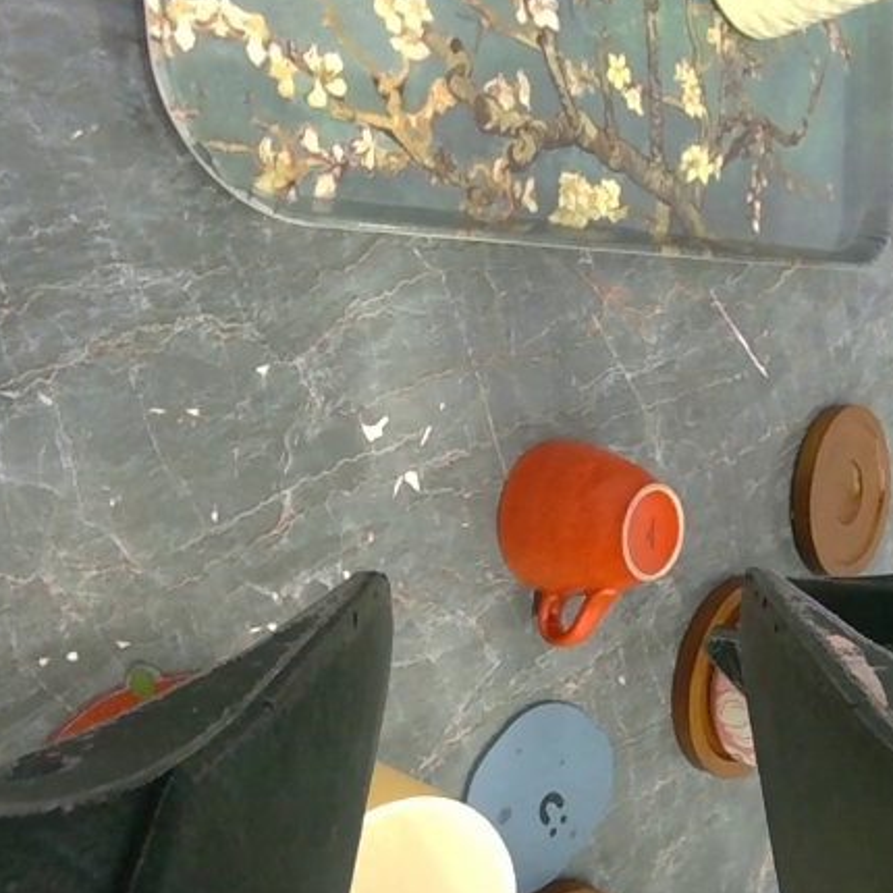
(1) How far away is the orange cup from the hand's fingertips? In cm, please.
Solution: 19.2 cm in a straight line.
(2) how much left or right till im lined up with the teal tray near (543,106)
In cm, please.
Solution: 0.8 cm left, approximately.
(3) How much farther forward along the tool axis is the teal tray than the fingertips? In cm, please.
Solution: 25.7 cm along the approach axis.
